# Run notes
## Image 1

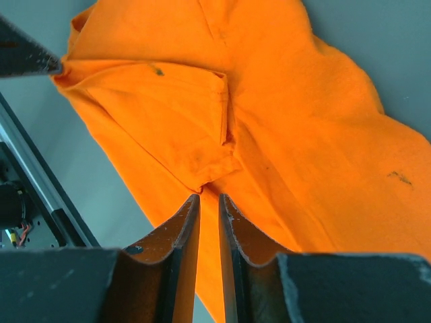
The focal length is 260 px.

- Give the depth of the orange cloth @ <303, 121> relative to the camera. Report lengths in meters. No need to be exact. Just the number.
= 0.19
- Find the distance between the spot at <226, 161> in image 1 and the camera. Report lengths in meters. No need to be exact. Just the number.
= 0.22
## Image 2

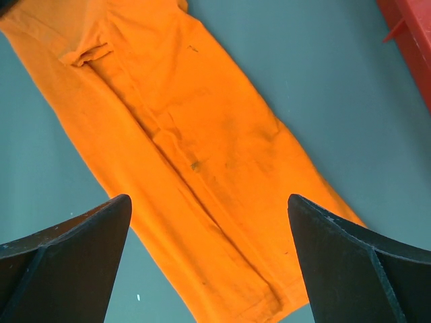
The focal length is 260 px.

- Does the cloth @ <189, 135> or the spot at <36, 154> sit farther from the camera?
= spot at <36, 154>
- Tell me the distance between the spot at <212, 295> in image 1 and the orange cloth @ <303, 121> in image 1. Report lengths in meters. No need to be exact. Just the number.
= 0.18
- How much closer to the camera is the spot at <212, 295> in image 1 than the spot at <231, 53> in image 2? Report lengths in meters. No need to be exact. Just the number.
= 0.05
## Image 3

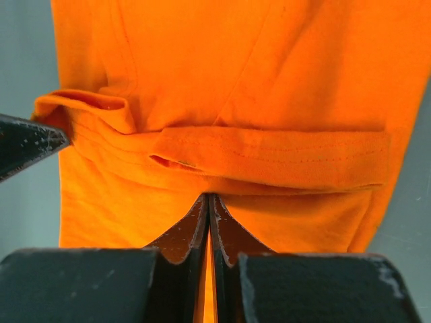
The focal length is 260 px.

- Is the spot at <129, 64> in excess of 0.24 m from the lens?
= No.
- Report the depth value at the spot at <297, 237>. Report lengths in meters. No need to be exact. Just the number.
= 0.14
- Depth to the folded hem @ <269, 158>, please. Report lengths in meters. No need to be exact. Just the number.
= 0.13
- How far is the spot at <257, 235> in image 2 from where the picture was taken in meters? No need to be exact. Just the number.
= 0.29
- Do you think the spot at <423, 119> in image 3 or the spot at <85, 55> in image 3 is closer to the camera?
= spot at <423, 119> in image 3
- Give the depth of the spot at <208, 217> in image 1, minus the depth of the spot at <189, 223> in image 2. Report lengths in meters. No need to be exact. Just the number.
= -0.07
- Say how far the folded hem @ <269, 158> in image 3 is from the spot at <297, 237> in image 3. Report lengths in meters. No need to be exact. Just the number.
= 0.05
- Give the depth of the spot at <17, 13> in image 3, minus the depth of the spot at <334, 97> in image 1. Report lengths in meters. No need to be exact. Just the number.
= 0.04
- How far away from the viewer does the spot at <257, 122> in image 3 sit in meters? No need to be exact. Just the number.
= 0.14
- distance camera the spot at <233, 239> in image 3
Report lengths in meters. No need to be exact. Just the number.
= 0.08
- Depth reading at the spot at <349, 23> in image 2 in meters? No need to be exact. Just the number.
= 0.26
